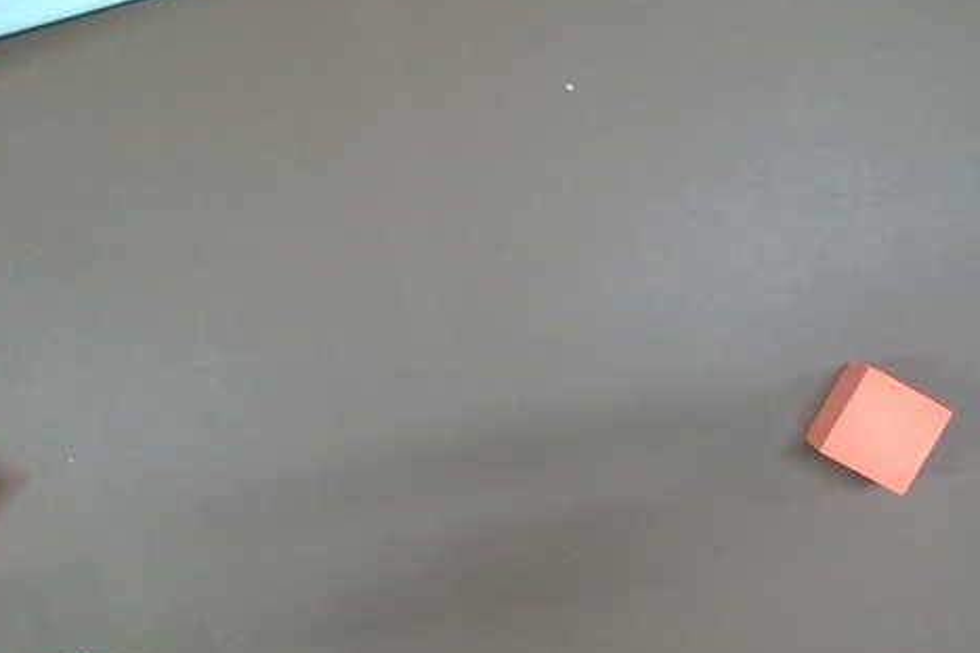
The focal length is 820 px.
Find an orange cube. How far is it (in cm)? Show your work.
Location: (876, 427)
Endpoints: (828, 398), (926, 455)
Apparent span = sqrt((926 - 828)**2 + (455 - 398)**2) = 113 px
True span ~ 7.1 cm
Distance = focal length * true span / apparent span = 820 * 7.1 / 113 = 51.5 cm
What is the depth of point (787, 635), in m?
0.587
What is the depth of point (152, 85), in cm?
59.3
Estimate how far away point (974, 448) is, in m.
0.559
